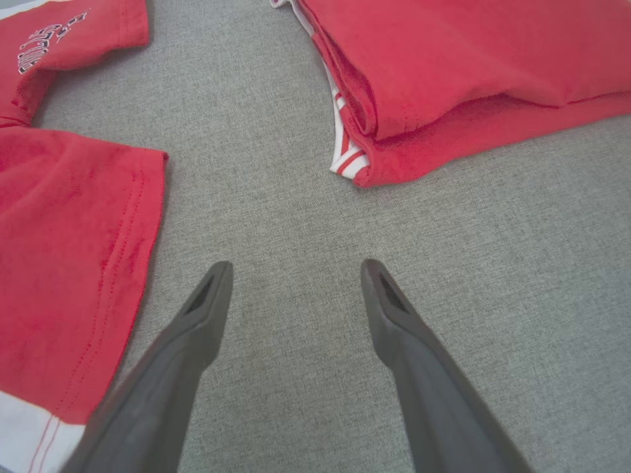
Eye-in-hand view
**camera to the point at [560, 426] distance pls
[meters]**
Around 0.126 m.

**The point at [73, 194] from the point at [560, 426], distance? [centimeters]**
Around 24.5 cm.

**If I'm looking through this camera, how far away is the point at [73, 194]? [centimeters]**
Around 15.5 cm.

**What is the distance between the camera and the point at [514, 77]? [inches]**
Around 6.1 in.

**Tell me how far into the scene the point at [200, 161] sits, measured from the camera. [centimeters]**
Around 17.5 cm.

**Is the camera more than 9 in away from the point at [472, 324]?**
No.

